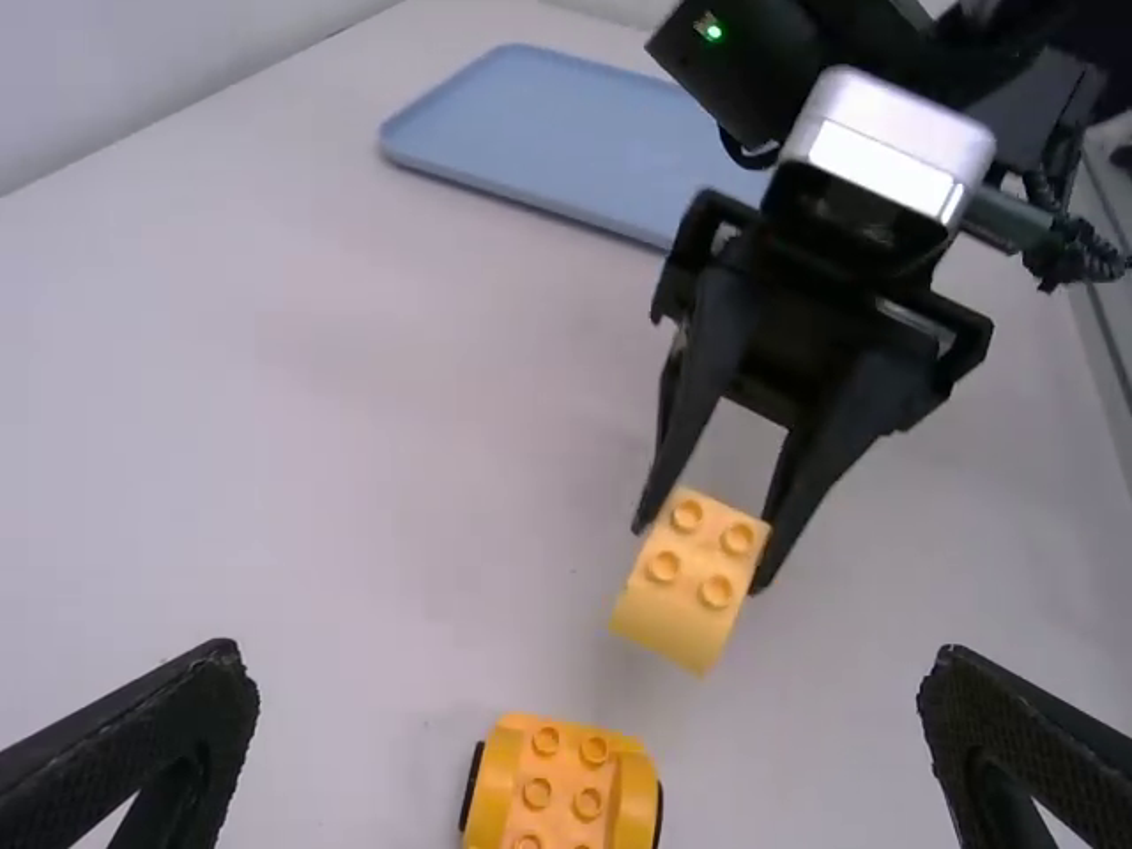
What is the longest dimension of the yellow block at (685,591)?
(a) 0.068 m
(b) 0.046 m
b
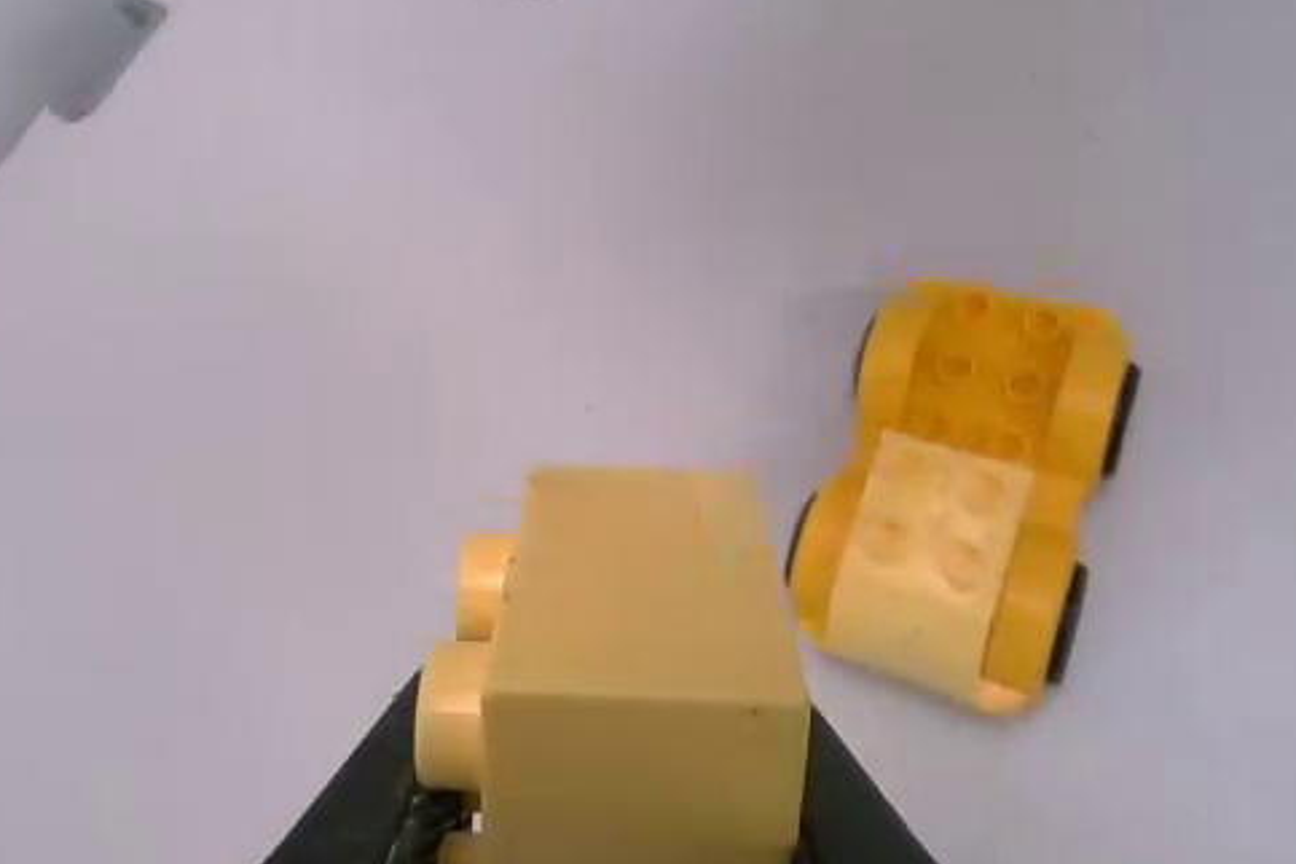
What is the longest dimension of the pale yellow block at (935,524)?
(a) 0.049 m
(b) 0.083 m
a
